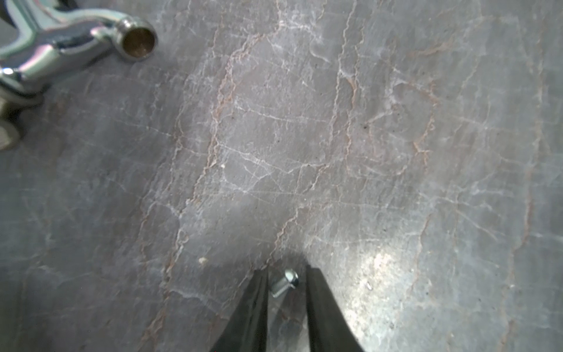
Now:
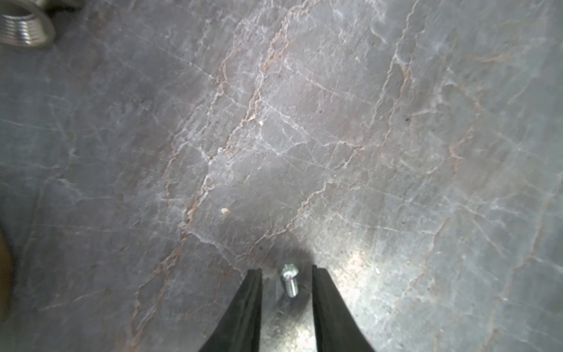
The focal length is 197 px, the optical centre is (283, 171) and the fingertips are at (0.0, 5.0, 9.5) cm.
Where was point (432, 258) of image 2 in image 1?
[423, 259]
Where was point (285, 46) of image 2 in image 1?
[233, 89]
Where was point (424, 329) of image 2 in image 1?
[433, 338]
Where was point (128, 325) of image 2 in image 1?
out of view
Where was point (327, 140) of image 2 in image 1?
[290, 167]
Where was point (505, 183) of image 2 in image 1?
[481, 165]
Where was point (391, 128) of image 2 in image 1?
[351, 140]
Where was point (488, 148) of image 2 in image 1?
[453, 134]
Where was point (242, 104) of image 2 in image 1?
[202, 153]
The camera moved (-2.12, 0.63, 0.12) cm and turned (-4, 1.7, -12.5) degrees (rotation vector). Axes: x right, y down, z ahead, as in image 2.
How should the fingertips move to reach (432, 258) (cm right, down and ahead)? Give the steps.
In image 1: (423, 259)
Lens distortion: small
Corrected for the turn = (423, 259) rotated by (4, -1.7, 12.5) degrees = (391, 267)
Parallax in x = 391 − 432 = -41 px
Pixels from centre = 391 − 283 = 108 px
Depth = (focal length × move right − pixels from centre × move ahead) / parallax = (197 × (-2.12) − 108 × 0.12) / (-41) = (-417.64 − 12.96) / (-41) = -430.6 / (-41) = 10.5 cm
Right of the camera ≈ 8.0 cm
Down from the camera ≈ 4.4 cm
Offset = (right, down, depth) − fingertips = (8.0, 4.4, 10.5) − (0.0, 5.0, 9.5) = (8.0, -0.6, 1.0) cm
Between the fingers? no
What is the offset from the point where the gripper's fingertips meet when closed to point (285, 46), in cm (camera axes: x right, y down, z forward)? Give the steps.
In image 1: (233, 89)
Lens distortion: small
Corrected for the turn = (233, 89) rotated by (4, -1.7, 12.5) degrees = (246, 62)
Parallax in x = 246 − 285 = -39 px
Pixels from centre = 246 − 283 = -37 px
Depth = (focal length × move right − pixels from centre × move ahead) / parallax = (197 × (-2.12) − (-37) × 0.12) / (-39) = (-417.64 − (-4.44)) / (-39) = -413.2 / (-39) = 10.6 cm
Right of the camera ≈ 0.1 cm
Down from the camera ≈ -6.3 cm
Offset = (right, down, depth) − fingertips = (0.1, -6.3, 10.6) − (0.0, 5.0, 9.5) = (0.1, -11.3, 1.1) cm
Between the fingers? no
